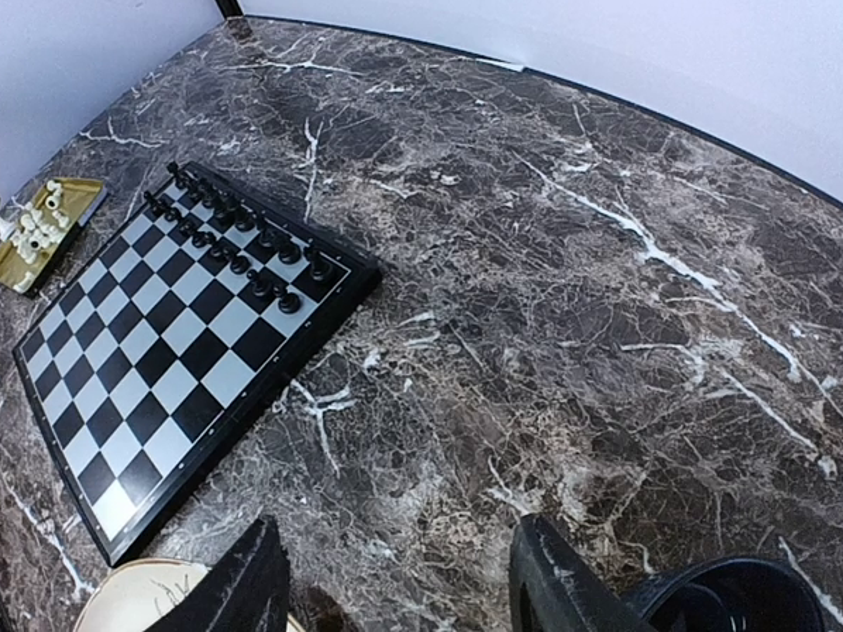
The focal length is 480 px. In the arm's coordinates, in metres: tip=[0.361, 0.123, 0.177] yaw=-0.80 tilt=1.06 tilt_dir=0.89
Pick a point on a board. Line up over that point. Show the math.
Board: at (158, 356)
Going straight down, the gripper lands at: (465, 568)
Offset right in the picture ≈ -0.219 m
Offset up in the picture ≈ 0.140 m
Picture right, in the arm's axes = (cos(yaw), sin(yaw)) = (cos(-0.80), sin(-0.80)) = (0.697, -0.717)
Picture up, in the arm's axes = (-sin(yaw), cos(yaw)) = (0.717, 0.697)
Move = offset right × picture right + offset up × picture up = -0.219 × (0.697, -0.717) + 0.140 × (0.717, 0.697) = (-0.052, 0.255) m
Goal = tip + move = (0.361, 0.123) + (-0.052, 0.255) = (0.309, 0.378) m
Length of the move = √((-0.052)² + 0.255²) = 0.260 m
Lined up before the move (within 0.02 m)? 0.260 ≥ 0.02, so no
